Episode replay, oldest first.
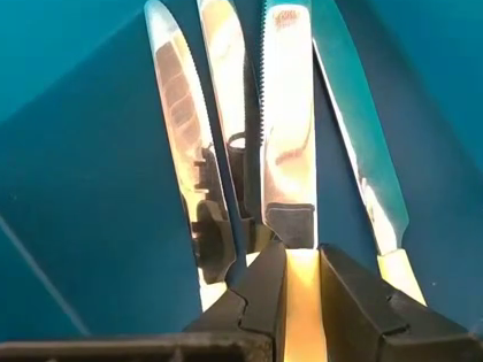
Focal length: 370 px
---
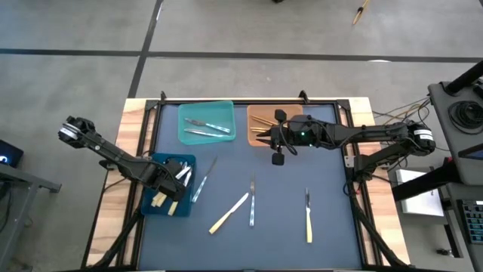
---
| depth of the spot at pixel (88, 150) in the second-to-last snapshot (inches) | 5.8 |
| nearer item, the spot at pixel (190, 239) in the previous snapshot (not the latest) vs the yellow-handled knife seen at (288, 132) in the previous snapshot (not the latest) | yellow-handled knife seen at (288, 132) in the previous snapshot (not the latest) |
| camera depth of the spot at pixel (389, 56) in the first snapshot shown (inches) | 5.2 |
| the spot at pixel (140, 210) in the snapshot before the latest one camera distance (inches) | 5.8 |
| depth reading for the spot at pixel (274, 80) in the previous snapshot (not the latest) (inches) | 3.9 |
